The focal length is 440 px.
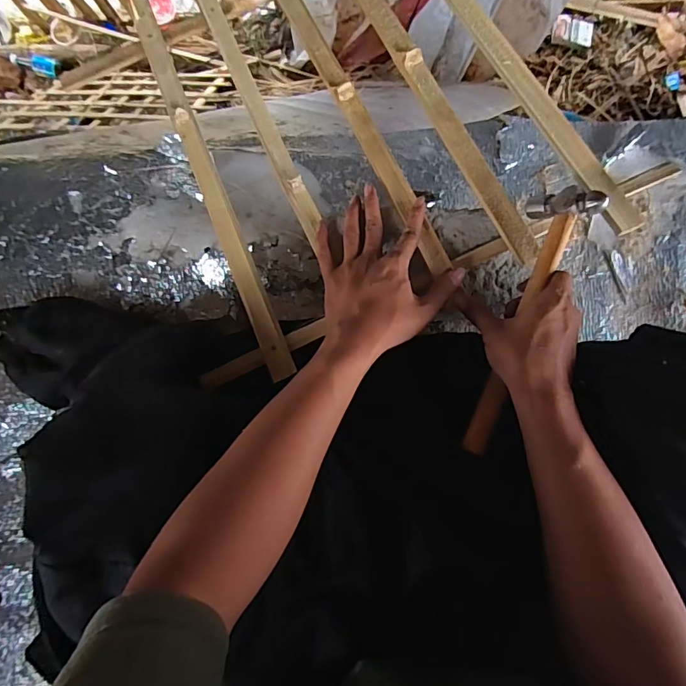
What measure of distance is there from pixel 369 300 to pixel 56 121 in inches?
43.49

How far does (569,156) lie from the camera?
1.502 ft

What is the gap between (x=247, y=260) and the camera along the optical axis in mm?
473

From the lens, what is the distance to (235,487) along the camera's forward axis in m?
0.312

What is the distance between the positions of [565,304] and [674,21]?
1.207 meters

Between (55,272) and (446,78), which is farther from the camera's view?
(446,78)

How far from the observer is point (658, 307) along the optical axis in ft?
1.737

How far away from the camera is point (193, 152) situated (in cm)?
50.1

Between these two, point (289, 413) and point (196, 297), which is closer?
point (289, 413)

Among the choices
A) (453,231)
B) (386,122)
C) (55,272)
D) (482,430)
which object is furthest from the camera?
(386,122)

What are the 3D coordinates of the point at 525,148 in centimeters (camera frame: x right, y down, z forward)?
(23.8, -25.3, 57.2)

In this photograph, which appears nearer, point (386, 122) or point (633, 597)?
point (633, 597)

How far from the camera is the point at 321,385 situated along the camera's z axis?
359mm

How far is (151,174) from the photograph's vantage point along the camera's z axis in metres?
0.573

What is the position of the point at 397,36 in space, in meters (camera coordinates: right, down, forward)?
(0.064, -0.355, 0.517)

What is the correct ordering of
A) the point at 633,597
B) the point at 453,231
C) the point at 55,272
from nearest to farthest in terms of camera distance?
the point at 633,597
the point at 453,231
the point at 55,272

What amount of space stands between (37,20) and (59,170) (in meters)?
1.112

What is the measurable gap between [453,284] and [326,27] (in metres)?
0.897

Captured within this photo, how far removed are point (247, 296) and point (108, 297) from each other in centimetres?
20.3

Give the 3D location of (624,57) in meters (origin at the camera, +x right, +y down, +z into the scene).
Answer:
(0.695, -0.703, 1.082)

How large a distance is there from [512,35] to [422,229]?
0.839 metres

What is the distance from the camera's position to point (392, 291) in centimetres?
40.7

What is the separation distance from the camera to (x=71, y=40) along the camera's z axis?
1.283m
